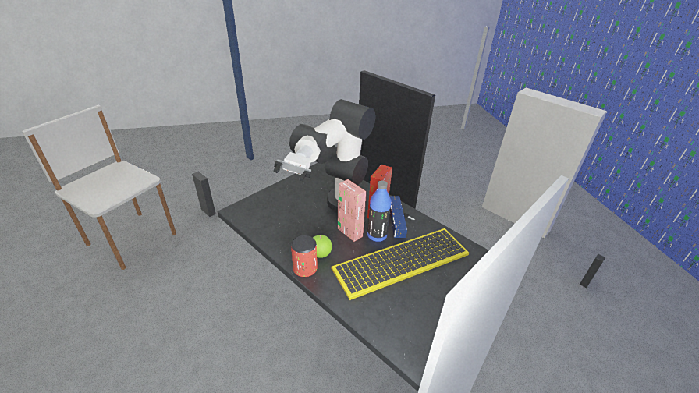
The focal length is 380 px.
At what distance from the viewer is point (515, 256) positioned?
3.009ft

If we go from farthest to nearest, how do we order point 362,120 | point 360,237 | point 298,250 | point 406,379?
point 360,237 > point 362,120 > point 298,250 > point 406,379

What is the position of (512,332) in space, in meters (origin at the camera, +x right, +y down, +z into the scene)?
(0.905, 0.757, 2.096)

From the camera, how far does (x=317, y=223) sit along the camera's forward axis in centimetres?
133.8

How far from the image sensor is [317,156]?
121.7cm

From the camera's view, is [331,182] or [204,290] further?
[204,290]

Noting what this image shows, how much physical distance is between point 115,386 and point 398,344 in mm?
1574

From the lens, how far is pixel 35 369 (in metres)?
1.843

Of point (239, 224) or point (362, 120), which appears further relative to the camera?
point (239, 224)

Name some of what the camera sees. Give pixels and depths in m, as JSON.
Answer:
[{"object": "can", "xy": [304, 256], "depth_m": 1.081}, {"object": "box", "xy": [351, 210], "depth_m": 1.206}, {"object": "keyboard", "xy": [397, 263], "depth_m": 1.175}, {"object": "bottle", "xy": [379, 213], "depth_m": 1.201}]

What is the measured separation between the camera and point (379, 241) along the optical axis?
1275 millimetres

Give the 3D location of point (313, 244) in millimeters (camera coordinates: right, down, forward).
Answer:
(-106, 140, 1097)

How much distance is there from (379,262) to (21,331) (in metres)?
2.079

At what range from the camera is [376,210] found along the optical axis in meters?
1.197

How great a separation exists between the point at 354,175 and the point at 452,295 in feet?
2.246

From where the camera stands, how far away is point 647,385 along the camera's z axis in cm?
188.0

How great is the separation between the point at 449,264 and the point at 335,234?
39.1cm

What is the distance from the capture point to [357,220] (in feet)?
4.007
